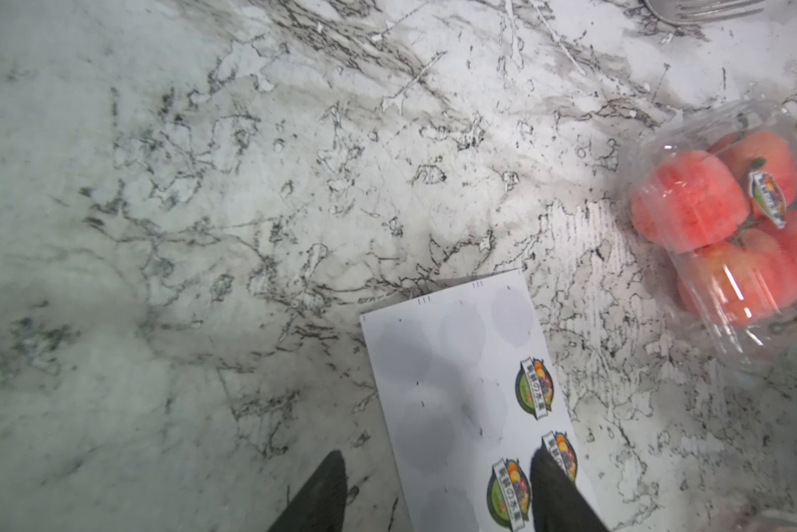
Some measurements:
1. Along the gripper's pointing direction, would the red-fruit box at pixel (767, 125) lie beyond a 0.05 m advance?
Yes
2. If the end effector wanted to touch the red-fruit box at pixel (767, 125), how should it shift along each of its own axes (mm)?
156 mm to the right, 77 mm up, 106 mm forward
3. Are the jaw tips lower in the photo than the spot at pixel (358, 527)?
No
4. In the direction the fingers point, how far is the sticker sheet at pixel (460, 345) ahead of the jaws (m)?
Roughly 0.04 m
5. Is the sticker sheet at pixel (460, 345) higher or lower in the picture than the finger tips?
Higher
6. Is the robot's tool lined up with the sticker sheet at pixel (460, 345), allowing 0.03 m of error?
Yes
